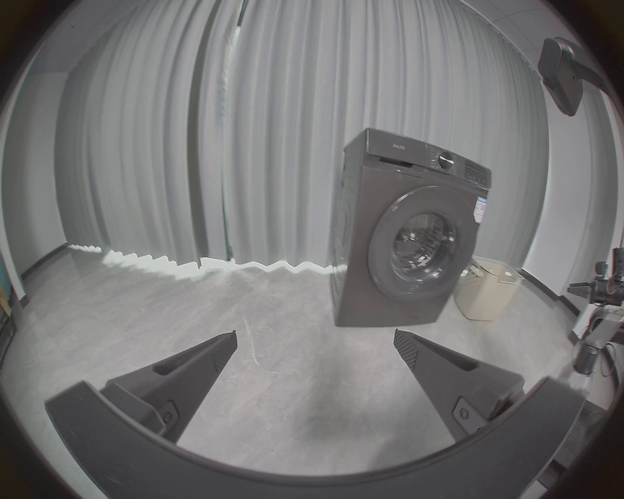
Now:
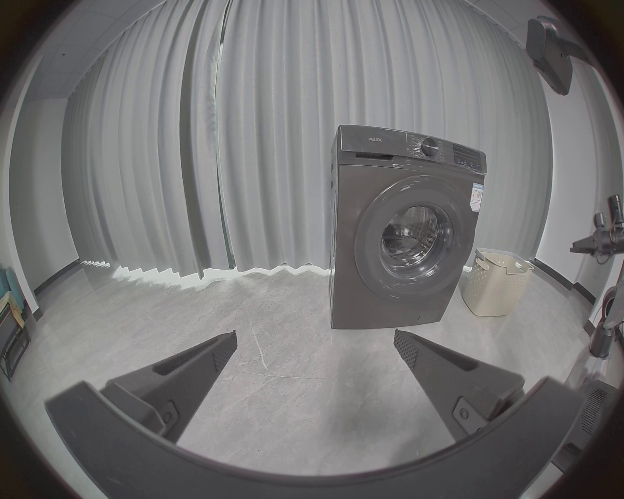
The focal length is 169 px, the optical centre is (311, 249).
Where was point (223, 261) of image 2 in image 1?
[221, 252]
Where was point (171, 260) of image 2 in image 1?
[167, 247]
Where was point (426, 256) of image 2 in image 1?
[430, 260]
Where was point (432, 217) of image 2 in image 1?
[436, 224]
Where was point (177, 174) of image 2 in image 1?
[181, 159]
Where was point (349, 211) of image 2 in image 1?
[367, 213]
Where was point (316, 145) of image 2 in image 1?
[328, 143]
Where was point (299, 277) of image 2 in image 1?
[298, 274]
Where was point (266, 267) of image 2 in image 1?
[264, 263]
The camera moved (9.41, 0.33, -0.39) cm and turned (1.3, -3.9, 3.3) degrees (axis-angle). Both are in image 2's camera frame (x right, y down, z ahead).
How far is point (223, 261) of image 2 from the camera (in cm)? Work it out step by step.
Match in image 1: (221, 252)
Lens distortion: too large to triangulate
Estimated depth ≈ 117.3 cm
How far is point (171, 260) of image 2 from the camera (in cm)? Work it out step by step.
Match in image 1: (167, 247)
Lens distortion: too large to triangulate
Estimated depth ≈ 102.9 cm
